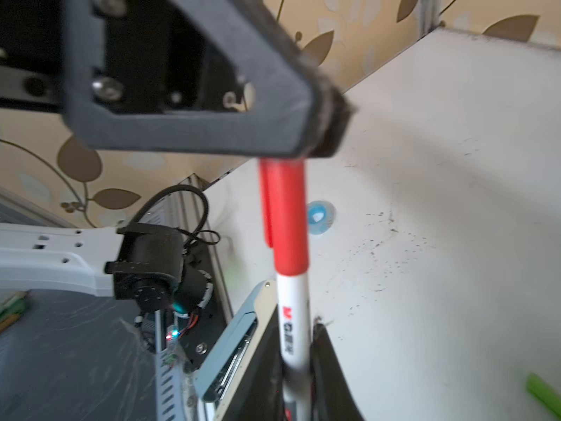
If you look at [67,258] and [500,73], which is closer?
[67,258]

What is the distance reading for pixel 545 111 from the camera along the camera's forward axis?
329 mm

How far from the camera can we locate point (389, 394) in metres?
0.242

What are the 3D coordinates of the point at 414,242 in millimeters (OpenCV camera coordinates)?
(184, 41, 309)

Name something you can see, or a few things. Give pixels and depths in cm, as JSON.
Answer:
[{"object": "white-barrelled pen", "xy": [293, 320], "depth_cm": 7.1}, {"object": "red pen cap", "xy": [286, 215], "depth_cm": 6.3}]

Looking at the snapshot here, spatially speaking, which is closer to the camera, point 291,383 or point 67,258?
point 291,383

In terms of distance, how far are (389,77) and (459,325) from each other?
49.5 centimetres

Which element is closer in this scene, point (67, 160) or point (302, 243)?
point (302, 243)

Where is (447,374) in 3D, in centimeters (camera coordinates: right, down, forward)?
(17.0, 15.5, 23.0)

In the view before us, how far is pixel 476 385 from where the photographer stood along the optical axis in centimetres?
21.7

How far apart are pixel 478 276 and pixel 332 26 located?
21.79 inches

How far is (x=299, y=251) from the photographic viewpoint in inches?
2.60

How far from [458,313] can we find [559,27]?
54.1 centimetres

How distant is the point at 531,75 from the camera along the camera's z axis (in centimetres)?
37.3

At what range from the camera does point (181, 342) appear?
0.360m

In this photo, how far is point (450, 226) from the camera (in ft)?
0.984

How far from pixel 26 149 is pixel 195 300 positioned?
0.422 meters

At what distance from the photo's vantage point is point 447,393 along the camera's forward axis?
0.223m
